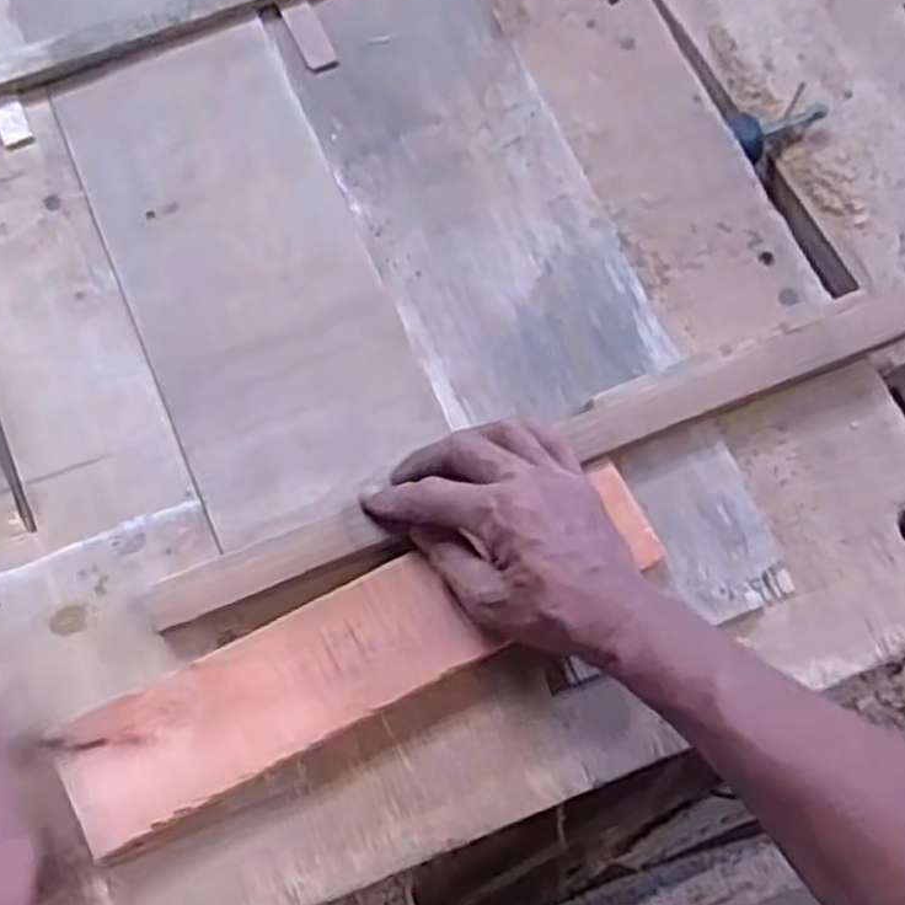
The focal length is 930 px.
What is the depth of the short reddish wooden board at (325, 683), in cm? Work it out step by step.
Opposite edges: (69, 800), (640, 505)
Real size: about 36.4 cm
Apparent size = sqrt((640 - 69)^2 + (800 - 505)^2) = 643 px
Distance = focal length * real size / apparent size = 930 * 36.4 / 643 = 52.6 cm
